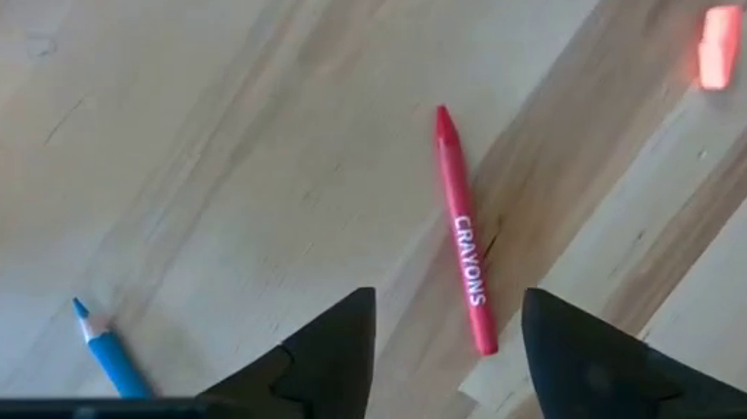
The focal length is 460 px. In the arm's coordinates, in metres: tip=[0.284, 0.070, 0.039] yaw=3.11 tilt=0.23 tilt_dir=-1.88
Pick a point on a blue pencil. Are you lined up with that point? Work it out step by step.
Blue pencil: at (105, 346)
Going straight down, the gripper lands at: (435, 267)
Offset right in the picture ≈ -0.114 m
Offset up in the picture ≈ -0.026 m
Picture right, in the arm's axes = (cos(yaw), sin(yaw)) = (cos(3.11), sin(3.11)) = (-1.000, 0.032)
Picture up, in the arm's axes = (-sin(yaw), cos(yaw)) = (-0.032, -1.000)
Move = offset right × picture right + offset up × picture up = -0.114 × (-1.000, 0.032) + (-0.026) × (-0.032, -1.000) = (0.115, 0.022) m
Target = tip + move = (0.284, 0.070) + (0.115, 0.022) = (0.399, 0.092) m
Length of the move = √(0.115² + 0.022²) = 0.117 m
Lined up (within 0.02 m)? 0.117 ≥ 0.02, so no
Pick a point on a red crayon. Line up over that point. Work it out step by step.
Red crayon: at (448, 147)
Going straight down, the gripper lands at: (435, 267)
Offset right in the picture ≈ 0.005 m
Offset up in the picture ≈ 0.041 m
Picture right, in the arm's axes = (cos(yaw), sin(yaw)) = (cos(3.11), sin(3.11)) = (-1.000, 0.032)
Picture up, in the arm's axes = (-sin(yaw), cos(yaw)) = (-0.032, -1.000)
Move = offset right × picture right + offset up × picture up = 0.005 × (-1.000, 0.032) + 0.041 × (-0.032, -1.000) = (-0.006, -0.041) m
Target = tip + move = (0.284, 0.070) + (-0.006, -0.041) = (0.278, 0.029) m
Length of the move = √((-0.006)² + (-0.041)²) = 0.041 m
Lined up to begin with (within 0.02 m)? 0.041 ≥ 0.02, so no
